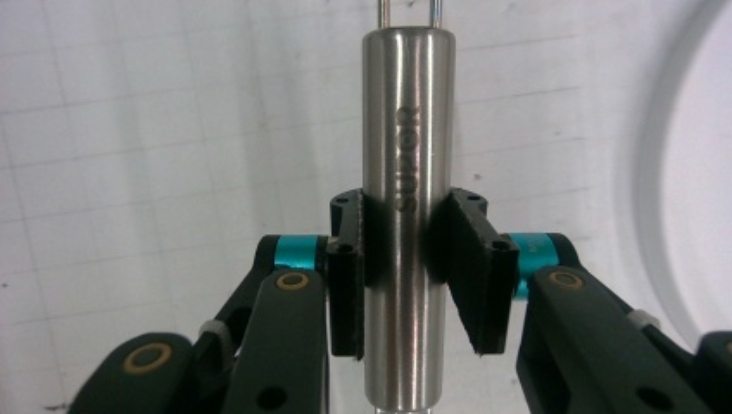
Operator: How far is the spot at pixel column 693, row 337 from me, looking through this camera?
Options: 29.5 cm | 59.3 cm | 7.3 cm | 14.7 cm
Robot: 14.7 cm
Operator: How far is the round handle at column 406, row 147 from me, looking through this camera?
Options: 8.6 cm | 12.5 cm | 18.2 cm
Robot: 8.6 cm
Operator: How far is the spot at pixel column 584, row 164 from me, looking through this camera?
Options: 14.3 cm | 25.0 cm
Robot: 14.3 cm
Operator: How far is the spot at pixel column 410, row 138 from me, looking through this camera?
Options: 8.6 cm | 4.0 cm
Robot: 8.6 cm
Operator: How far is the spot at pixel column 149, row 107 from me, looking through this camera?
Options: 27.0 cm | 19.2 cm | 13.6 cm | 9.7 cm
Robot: 13.6 cm
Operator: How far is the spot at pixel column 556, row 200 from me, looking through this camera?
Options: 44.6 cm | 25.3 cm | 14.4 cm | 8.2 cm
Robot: 14.4 cm
